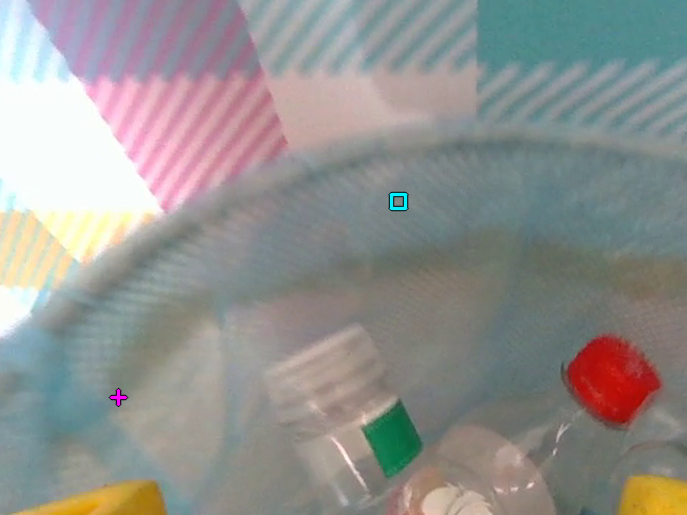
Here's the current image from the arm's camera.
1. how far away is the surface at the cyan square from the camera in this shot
0.164 m.
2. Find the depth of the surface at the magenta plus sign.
0.147 m.
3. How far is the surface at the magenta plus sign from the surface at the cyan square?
0.091 m.
